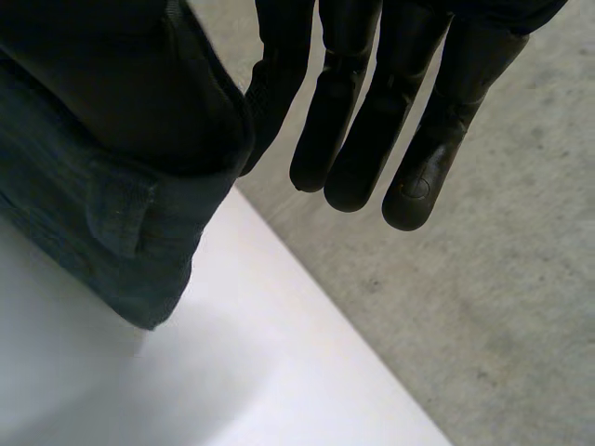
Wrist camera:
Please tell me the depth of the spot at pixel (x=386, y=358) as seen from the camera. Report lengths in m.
That's 0.592 m.
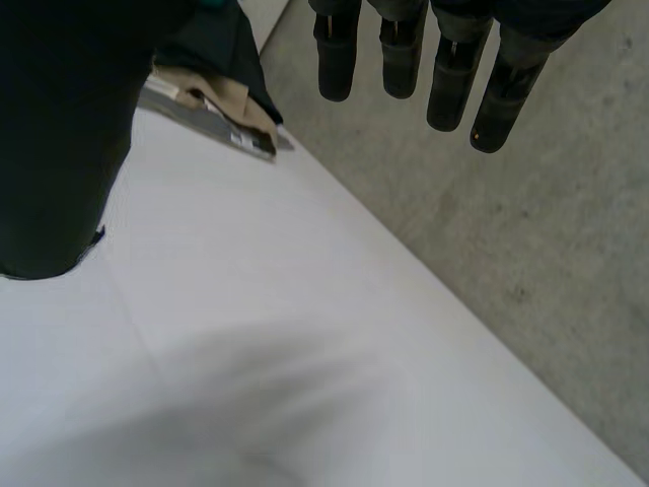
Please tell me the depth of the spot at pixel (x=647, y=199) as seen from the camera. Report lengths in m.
That's 0.522 m.
